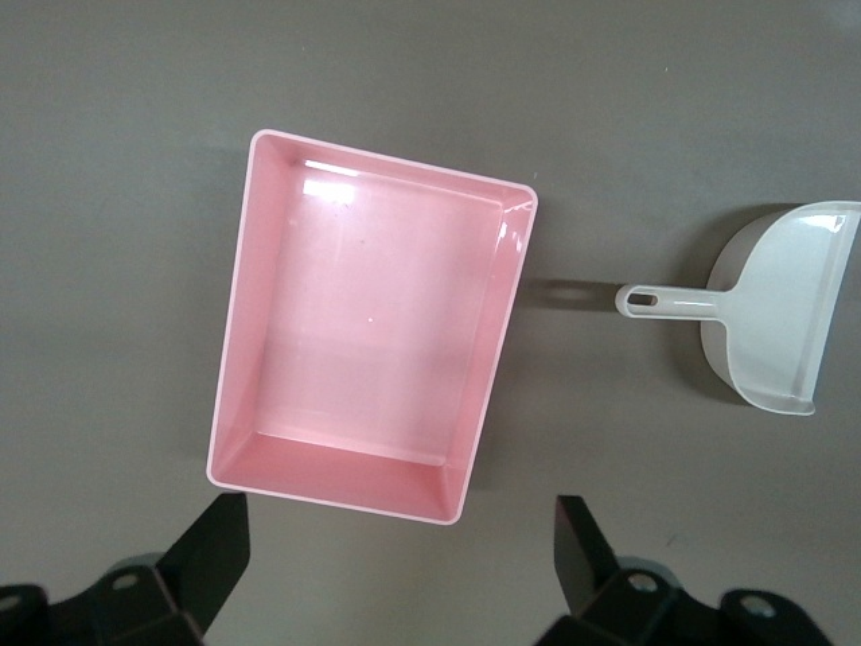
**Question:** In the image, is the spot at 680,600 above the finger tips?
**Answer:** no

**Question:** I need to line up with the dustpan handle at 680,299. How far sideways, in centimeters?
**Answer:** 24.0 centimeters to the right

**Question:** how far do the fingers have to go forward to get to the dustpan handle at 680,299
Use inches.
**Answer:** 13.0 inches

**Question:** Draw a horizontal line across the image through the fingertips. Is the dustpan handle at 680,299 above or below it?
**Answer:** above

